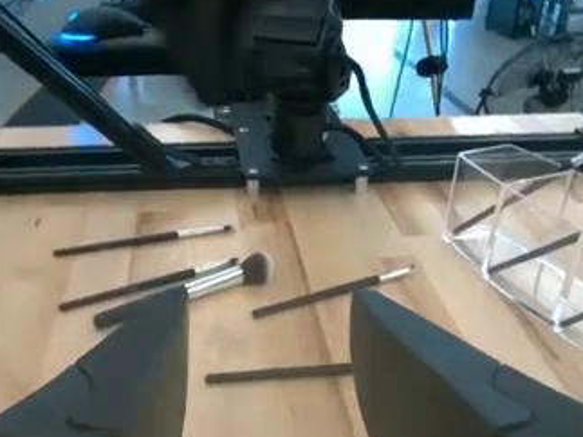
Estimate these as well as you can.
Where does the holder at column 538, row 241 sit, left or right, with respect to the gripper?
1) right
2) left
1

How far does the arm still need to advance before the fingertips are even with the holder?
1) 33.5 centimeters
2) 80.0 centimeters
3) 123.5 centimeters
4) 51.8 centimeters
1

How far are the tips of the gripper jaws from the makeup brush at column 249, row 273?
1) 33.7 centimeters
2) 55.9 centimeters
1

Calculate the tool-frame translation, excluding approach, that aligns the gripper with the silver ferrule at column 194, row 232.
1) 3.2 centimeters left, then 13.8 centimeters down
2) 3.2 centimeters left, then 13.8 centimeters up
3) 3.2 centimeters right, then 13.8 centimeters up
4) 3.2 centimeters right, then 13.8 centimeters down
1

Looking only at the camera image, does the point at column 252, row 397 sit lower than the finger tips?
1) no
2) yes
2

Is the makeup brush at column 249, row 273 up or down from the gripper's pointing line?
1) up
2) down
2

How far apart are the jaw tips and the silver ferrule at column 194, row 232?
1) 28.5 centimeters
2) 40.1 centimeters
2

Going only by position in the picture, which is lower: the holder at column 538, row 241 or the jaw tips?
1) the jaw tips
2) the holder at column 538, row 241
1

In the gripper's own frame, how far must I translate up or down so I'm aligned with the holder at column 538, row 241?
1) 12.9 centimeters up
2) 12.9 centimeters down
2

